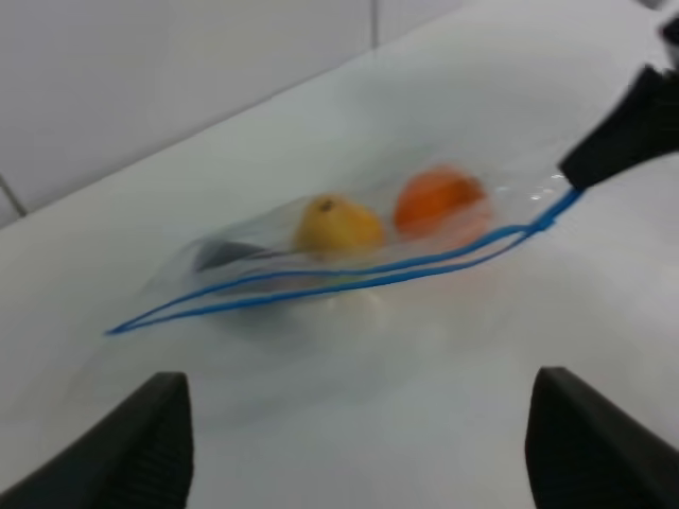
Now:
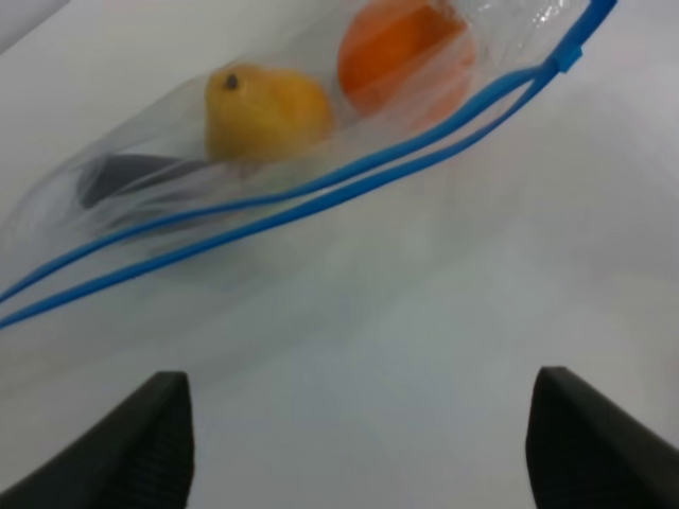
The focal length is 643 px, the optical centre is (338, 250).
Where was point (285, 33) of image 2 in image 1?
[373, 183]
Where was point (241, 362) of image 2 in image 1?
[311, 402]
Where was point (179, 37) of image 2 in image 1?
[296, 172]
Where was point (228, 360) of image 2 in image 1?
[302, 399]
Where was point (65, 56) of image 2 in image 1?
[210, 169]
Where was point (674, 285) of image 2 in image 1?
[631, 411]
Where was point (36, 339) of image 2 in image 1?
[165, 360]
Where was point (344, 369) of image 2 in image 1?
[384, 421]
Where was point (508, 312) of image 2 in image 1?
[508, 405]
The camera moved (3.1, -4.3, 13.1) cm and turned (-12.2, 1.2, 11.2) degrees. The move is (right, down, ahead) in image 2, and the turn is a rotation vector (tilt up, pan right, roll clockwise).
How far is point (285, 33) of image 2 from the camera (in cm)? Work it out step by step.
Same point in image 1: (373, 183)
Lens distortion: small
Corrected for the turn = (373, 183) rotated by (12.2, -1.2, -11.2) degrees = (333, 36)
Disparity in x = 333 - 285 = 48 px
Pixels from centre = 333 - 338 = -5 px
Depth = (focal length × move right - pixels from centre × move ahead) / disparity = (643 × 3.1 - (-5) × 13.1) / 48 = (1993.3 - (-65.5)) / 48 = 2058.8 / 48 = 42.9 cm
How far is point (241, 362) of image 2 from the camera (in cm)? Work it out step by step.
Same point in image 1: (311, 402)
Lens distortion: small
Corrected for the turn = (311, 402) rotated by (12.2, -1.2, -11.2) degrees = (315, 267)
Disparity in y = 267 - 362 = -95 px
Pixels from centre = 267 - 250 = 17 px
Depth = (focal length × move down - pixels from centre × move ahead) / disparity = (643 × (-4.3) - 17 × 13.1) / (-95) = (-2764.9 - 222.7) / (-95) = -2987.6 / (-95) = 31.4 cm
